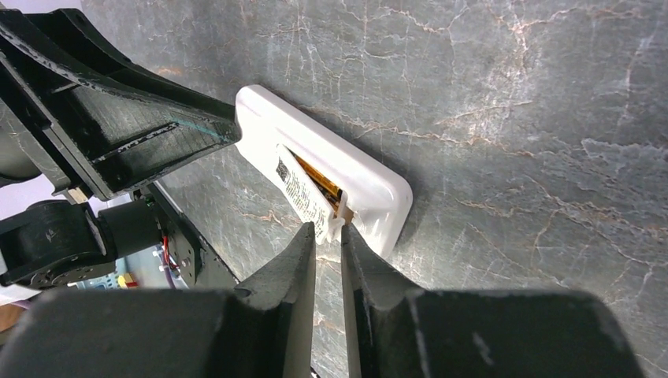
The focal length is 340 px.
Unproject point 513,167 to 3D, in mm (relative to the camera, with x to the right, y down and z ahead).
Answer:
(66, -8, 124)

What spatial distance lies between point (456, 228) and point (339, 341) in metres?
0.14

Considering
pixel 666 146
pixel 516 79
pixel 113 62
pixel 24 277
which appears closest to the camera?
pixel 666 146

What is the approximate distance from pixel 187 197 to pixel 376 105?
28.0 cm

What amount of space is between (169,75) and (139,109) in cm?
14.5

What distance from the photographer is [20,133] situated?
0.17 metres

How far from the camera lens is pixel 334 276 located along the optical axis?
22.1cm

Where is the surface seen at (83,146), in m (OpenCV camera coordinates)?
(-0.134, -0.023, 0.182)

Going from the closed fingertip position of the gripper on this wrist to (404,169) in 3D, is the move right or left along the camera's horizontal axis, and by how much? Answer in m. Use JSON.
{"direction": "right", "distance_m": 0.035}

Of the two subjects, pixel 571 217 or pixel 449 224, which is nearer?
pixel 571 217

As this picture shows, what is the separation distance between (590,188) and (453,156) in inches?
1.86

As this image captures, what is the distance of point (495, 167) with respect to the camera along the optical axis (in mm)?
128

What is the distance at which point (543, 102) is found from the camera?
111 mm

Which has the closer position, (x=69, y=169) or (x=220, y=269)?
(x=69, y=169)

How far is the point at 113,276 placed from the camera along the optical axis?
71.5 centimetres

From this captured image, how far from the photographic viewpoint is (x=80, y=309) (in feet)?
0.11

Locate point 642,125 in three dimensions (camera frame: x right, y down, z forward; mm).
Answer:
(88, -18, 96)

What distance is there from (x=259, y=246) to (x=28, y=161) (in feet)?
0.52

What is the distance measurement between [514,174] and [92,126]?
0.21 metres

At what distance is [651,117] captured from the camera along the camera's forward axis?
0.09 meters

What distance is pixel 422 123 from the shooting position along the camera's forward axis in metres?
0.14

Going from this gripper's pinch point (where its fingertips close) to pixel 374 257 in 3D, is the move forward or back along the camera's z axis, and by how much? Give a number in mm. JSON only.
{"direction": "back", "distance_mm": 47}

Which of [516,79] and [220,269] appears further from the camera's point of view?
[220,269]

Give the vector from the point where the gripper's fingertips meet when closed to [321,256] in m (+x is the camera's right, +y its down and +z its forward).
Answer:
(-0.006, 0.027, 0.075)

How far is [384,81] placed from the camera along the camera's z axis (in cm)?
15.2

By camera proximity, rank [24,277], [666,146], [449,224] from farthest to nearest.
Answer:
[24,277] → [449,224] → [666,146]

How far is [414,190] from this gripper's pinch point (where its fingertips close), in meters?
0.04
